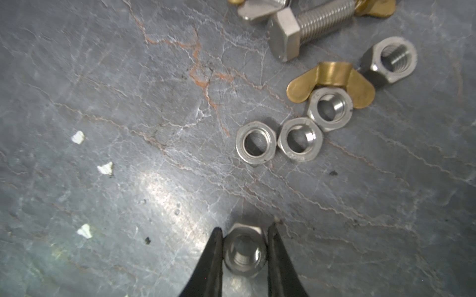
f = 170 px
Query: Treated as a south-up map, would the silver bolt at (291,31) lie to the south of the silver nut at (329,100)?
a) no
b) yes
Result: b
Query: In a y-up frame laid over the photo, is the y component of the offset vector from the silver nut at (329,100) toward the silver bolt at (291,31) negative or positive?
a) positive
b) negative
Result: a
